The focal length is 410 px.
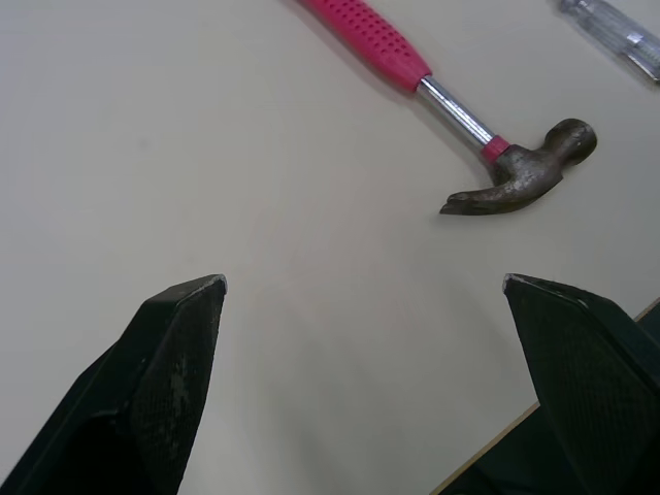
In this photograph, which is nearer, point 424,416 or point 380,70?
point 424,416

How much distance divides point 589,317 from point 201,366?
73mm

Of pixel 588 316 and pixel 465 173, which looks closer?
pixel 588 316

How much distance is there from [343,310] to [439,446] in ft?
0.210

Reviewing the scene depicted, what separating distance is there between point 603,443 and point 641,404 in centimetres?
1.1

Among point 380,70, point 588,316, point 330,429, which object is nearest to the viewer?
point 588,316

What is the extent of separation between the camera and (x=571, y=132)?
0.576 ft

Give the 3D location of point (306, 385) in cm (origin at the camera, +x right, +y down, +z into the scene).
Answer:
(-1.0, 5.3, 15.8)

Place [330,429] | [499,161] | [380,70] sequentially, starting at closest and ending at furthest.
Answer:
[330,429]
[499,161]
[380,70]

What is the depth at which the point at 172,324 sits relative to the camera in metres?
0.069

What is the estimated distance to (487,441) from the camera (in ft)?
0.521

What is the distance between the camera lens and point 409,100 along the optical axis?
0.200 metres

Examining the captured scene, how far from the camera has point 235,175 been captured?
187 millimetres

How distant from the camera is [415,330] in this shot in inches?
6.54

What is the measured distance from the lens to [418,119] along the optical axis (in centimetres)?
19.7

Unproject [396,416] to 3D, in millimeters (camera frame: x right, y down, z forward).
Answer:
(25, 65, 158)

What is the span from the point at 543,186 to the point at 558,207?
0.027 m

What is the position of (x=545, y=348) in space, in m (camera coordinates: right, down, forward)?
(0.044, 0.020, 0.083)

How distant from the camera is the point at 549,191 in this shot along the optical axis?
17.1cm

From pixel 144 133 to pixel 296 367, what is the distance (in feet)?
0.430

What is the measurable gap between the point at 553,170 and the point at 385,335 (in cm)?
9.8

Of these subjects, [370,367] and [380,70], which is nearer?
[370,367]

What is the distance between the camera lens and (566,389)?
0.247ft
